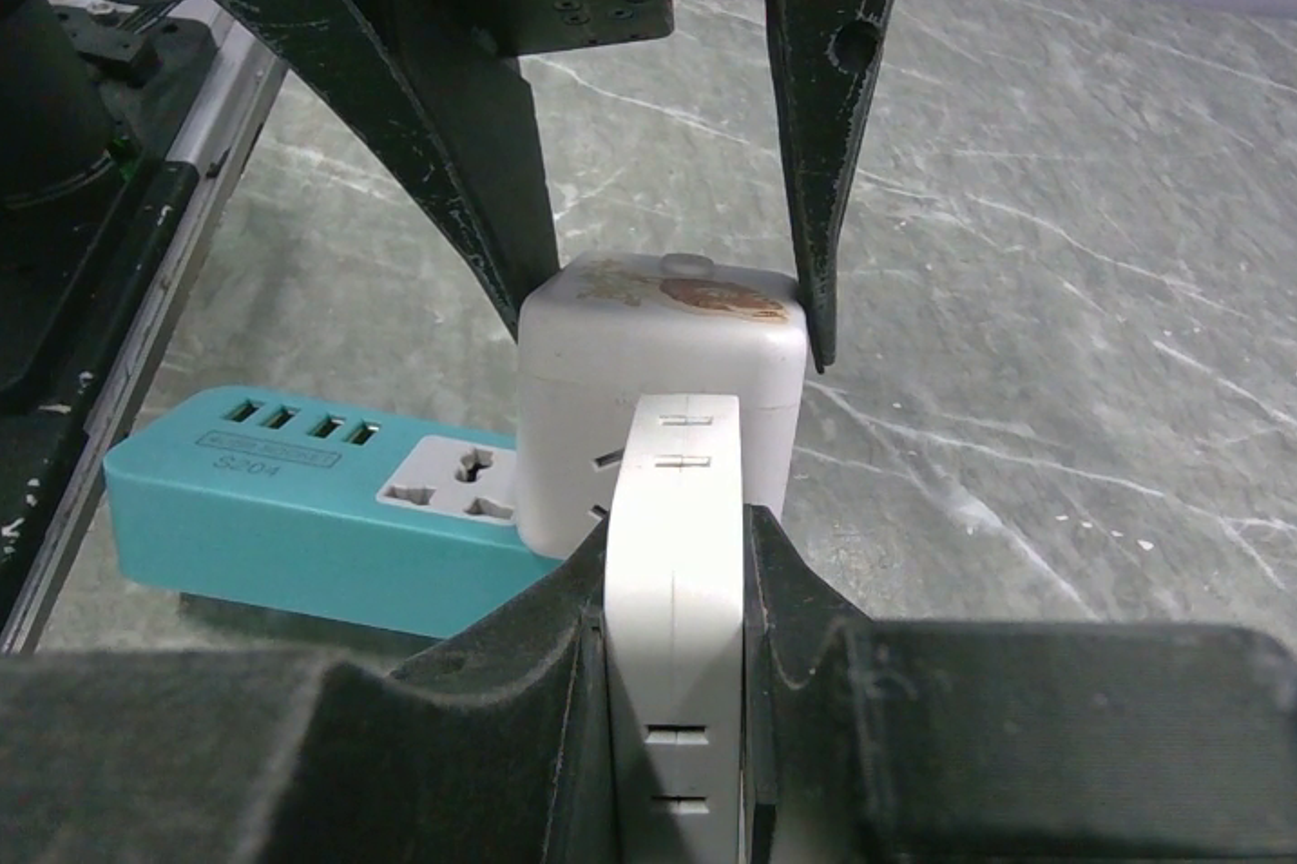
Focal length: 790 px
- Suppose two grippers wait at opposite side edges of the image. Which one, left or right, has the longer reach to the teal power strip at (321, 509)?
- right
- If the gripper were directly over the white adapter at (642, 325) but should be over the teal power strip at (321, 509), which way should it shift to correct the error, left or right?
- left
